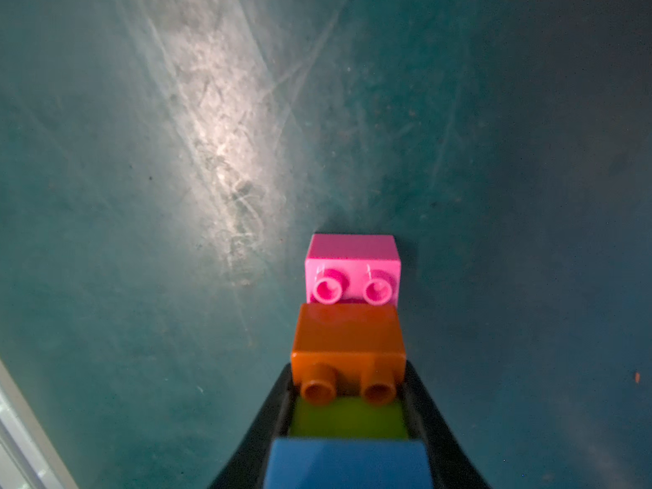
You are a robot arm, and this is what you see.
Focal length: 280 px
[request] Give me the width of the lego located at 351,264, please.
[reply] 3.2 cm.
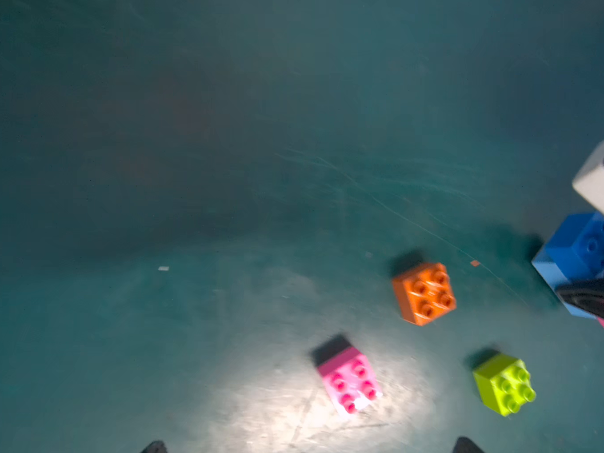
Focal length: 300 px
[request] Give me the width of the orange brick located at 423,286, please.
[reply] 3.7 cm.
